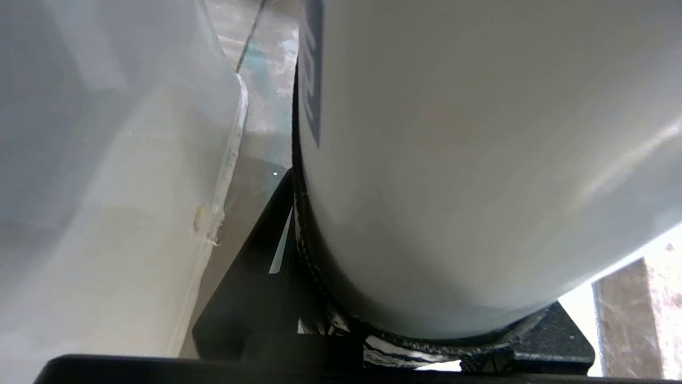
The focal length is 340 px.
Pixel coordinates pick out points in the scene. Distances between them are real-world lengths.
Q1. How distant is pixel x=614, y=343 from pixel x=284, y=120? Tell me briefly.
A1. Somewhere around 0.312 m.

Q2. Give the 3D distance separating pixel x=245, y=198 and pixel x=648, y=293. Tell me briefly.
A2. Roughly 0.308 m in a straight line.

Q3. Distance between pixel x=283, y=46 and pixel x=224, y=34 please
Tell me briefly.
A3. I get 0.048 m.

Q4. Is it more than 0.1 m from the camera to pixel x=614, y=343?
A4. yes

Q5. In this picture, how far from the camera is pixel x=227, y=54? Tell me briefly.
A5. Roughly 0.277 m from the viewpoint.

